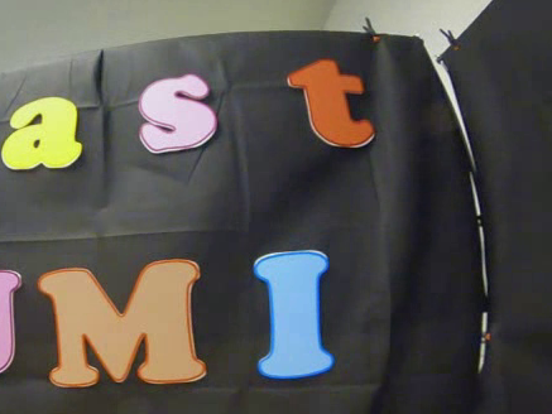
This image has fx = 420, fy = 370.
Q: Is point (272, 111) more in the foreground than point (368, 237)?
A: Nope.
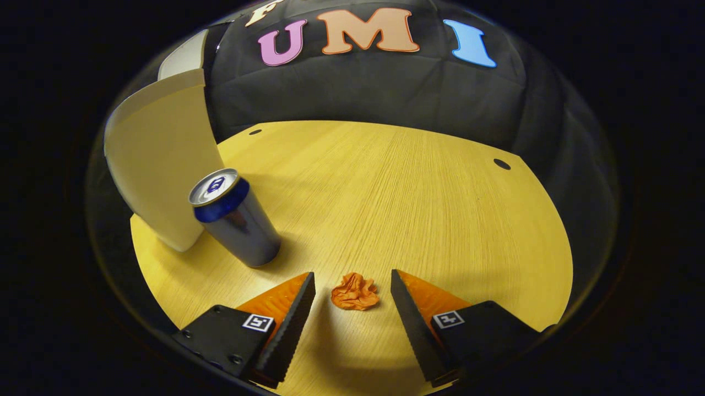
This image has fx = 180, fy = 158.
Q: Is the crumpled paper located at (355, 291) more in the foreground than the pop can located at (234, 217)?
A: Nope.
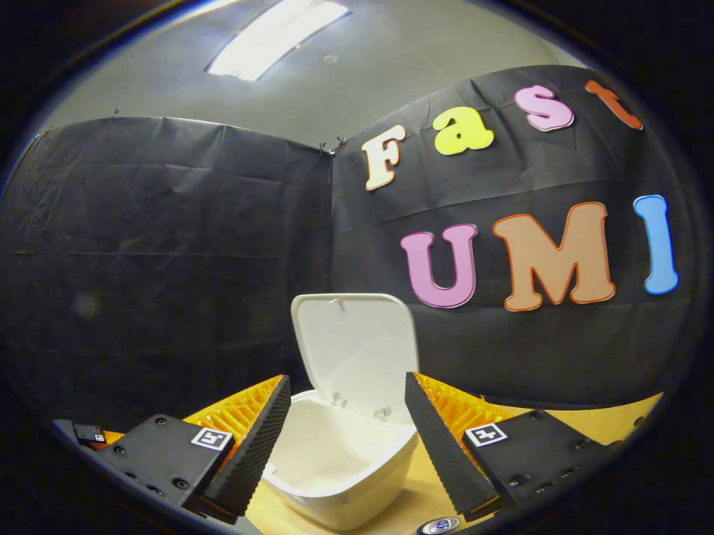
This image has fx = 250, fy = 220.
Q: Is point (440, 243) more in the foreground than point (518, 343)?
A: Nope.
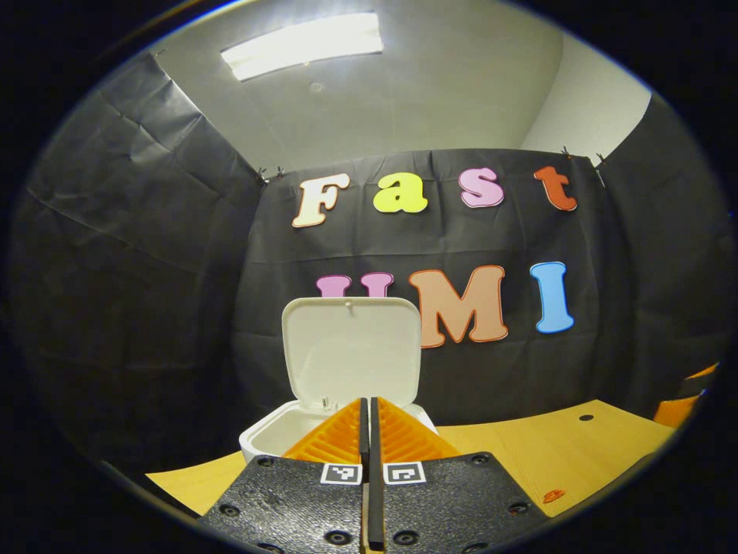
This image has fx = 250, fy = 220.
Q: Is point (566, 234) more in the foreground than point (335, 303)?
A: Nope.
